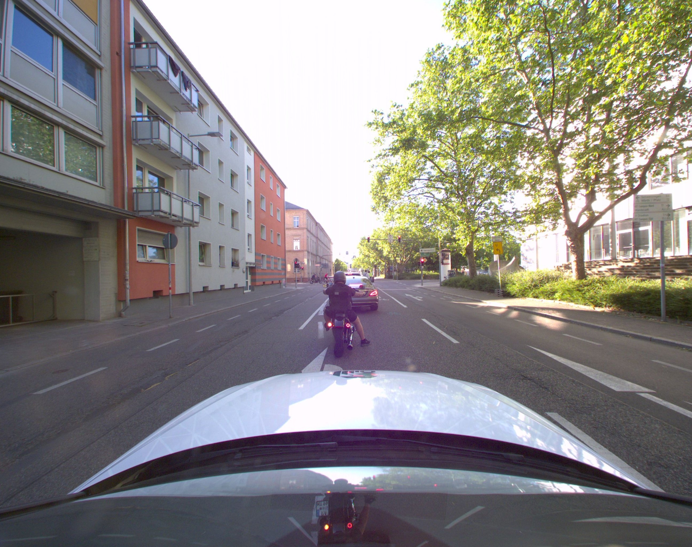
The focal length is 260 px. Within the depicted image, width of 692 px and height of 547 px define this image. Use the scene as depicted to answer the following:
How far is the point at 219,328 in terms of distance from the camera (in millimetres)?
7917

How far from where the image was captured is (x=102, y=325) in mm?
8321

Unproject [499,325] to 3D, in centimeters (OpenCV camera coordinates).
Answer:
(422, 150, 735)

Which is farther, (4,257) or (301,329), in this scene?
(4,257)

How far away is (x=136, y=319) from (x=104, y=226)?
339 centimetres

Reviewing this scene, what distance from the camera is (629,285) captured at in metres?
8.71

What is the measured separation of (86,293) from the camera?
29.1ft

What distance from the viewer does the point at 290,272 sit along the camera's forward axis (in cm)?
4869

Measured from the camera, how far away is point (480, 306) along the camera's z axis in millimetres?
11644

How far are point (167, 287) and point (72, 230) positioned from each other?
12.8 feet

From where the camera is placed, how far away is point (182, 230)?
12.9 meters

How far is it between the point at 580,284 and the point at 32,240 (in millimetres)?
20625

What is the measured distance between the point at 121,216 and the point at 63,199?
6.19 ft

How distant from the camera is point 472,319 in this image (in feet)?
27.3

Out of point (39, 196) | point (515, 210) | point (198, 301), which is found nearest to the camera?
point (39, 196)

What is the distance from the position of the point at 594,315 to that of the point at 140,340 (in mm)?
13362

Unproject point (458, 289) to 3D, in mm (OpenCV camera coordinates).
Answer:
(8735, 1395, 21035)

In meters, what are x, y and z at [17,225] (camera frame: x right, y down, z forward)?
(-9.18, -1.25, 7.14)

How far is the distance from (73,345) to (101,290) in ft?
11.8

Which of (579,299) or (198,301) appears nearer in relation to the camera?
(579,299)

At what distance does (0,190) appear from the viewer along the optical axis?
6.08 m

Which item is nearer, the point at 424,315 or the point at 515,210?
the point at 424,315

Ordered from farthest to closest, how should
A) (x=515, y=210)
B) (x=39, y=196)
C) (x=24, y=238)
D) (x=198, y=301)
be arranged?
(x=515, y=210), (x=198, y=301), (x=24, y=238), (x=39, y=196)
